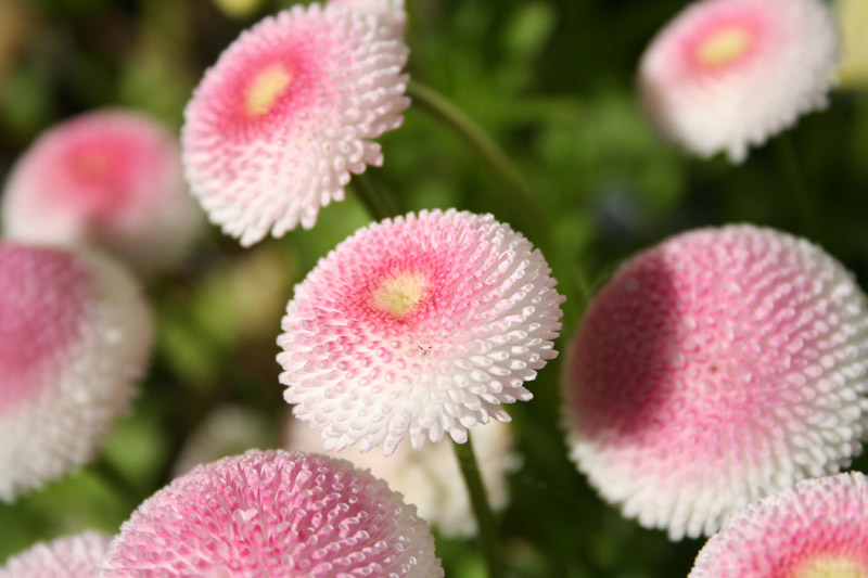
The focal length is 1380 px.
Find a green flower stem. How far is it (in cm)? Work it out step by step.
Pixel: (511, 184)
Edge pixels: (416, 80), (587, 295)
Size in the image = √((587 - 416)² + (295 - 80)²) = 275 px
Physical size ≈ 4.6 cm
Distance from the camera = focal length × physical size / size in the image = 1380 × 4.6 / 275 = 23.1 cm
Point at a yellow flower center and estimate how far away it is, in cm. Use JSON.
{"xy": [400, 293], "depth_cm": 17.9}
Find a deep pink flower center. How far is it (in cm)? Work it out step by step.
Pixel: (723, 40)
Edge pixels: (685, 61), (762, 20)
Size in the image = √((762 - 685)² + (61 - 20)²) = 87 px
Physical size ≈ 1.5 cm
Distance from the camera = focal length × physical size / size in the image = 1380 × 1.5 / 87 = 23.8 cm
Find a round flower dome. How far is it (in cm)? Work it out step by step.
Pixel: (419, 330)
Edge pixels: (284, 395), (549, 271)
Size in the image = √((549 - 284)² + (395 - 271)²) = 293 px
Physical size ≈ 3.7 cm
Distance from the camera = focal length × physical size / size in the image = 1380 × 3.7 / 293 = 17.4 cm
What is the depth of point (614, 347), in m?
0.20
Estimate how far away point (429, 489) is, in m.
0.24
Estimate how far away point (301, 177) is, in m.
0.19
